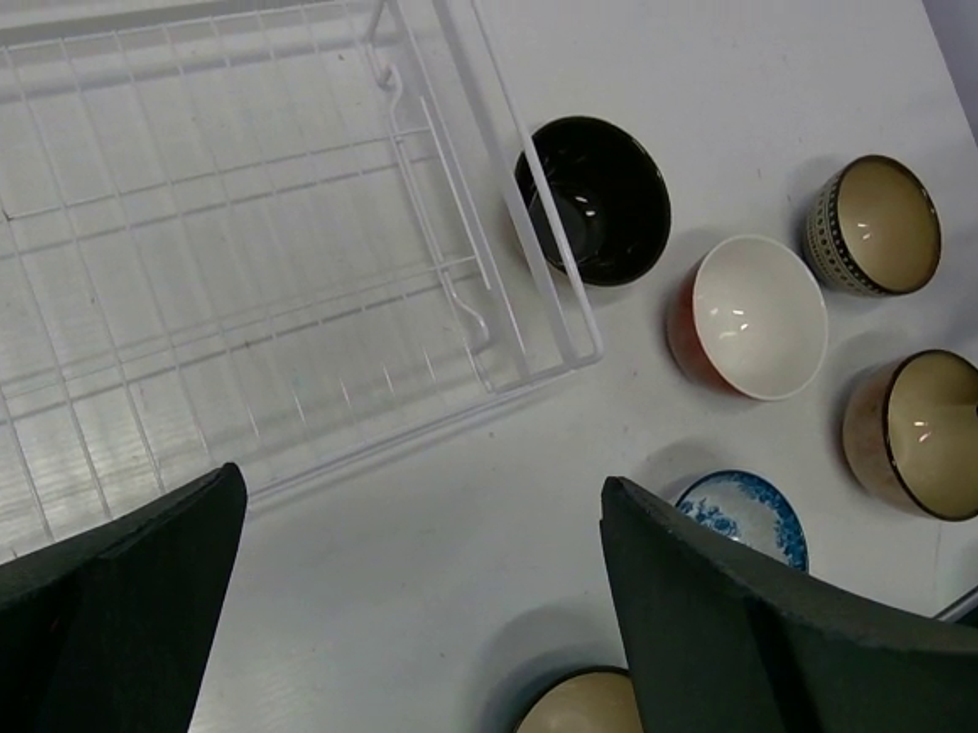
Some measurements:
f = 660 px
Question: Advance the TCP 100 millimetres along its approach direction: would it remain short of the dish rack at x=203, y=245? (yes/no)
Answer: Yes.

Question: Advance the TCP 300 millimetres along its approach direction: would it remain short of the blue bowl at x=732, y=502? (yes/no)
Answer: No.

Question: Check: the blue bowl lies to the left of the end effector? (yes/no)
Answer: No.

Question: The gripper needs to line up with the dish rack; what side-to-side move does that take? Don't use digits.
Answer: Left: one hundred forty-three millimetres.

